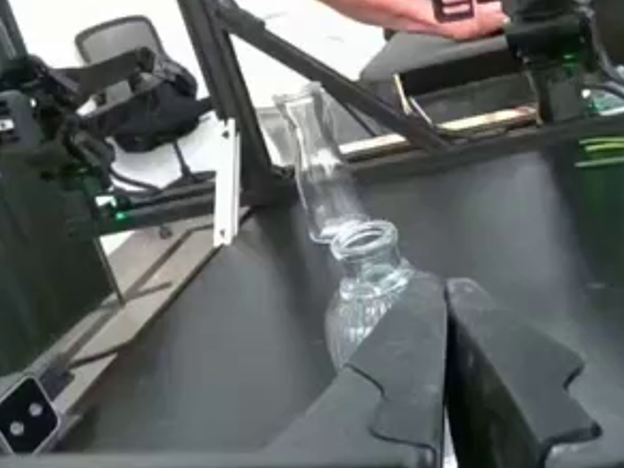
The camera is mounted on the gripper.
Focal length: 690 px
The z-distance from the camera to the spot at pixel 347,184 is 655 mm.
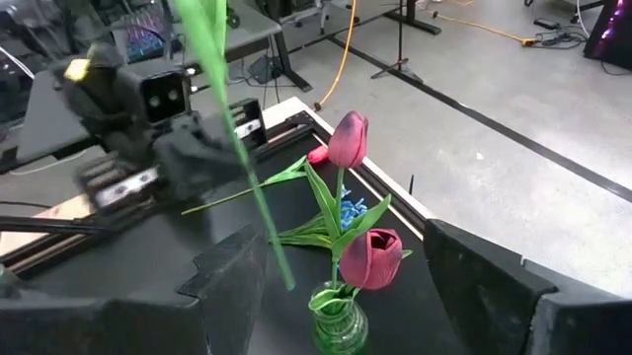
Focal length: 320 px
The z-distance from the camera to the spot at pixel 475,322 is 78 mm.
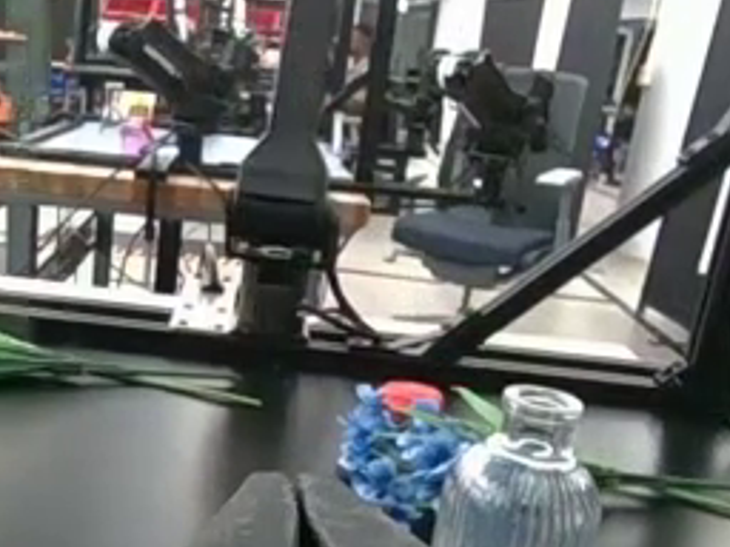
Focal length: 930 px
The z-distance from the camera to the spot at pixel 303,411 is 661 mm.
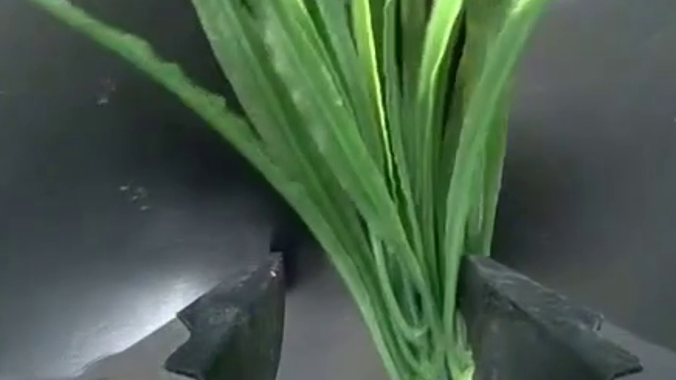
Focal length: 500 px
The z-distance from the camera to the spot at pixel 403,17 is 96 mm.
